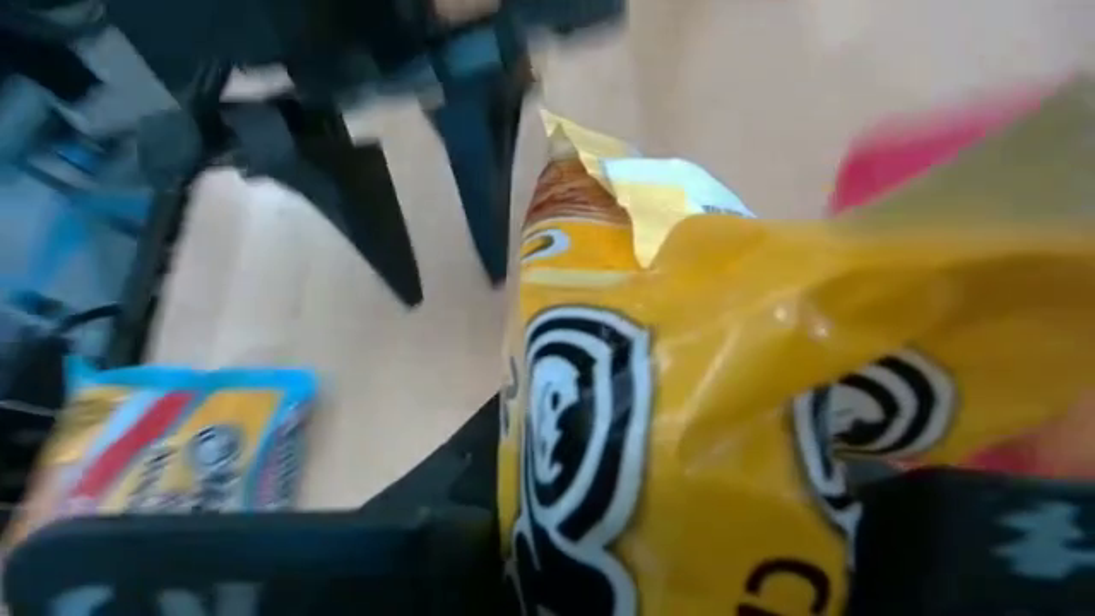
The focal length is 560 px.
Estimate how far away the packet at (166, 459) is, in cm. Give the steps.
True size ≈ 10.3 cm
Opposite edges: (40, 455), (298, 465)
Size in the image = √((298 − 40)² + (465 − 455)²) = 258 px
Depth = focal length × true size / size in the image = 560 × 10.3 / 258 = 22.4 cm
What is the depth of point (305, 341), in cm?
27.1
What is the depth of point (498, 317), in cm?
24.8
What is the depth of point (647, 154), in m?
0.26
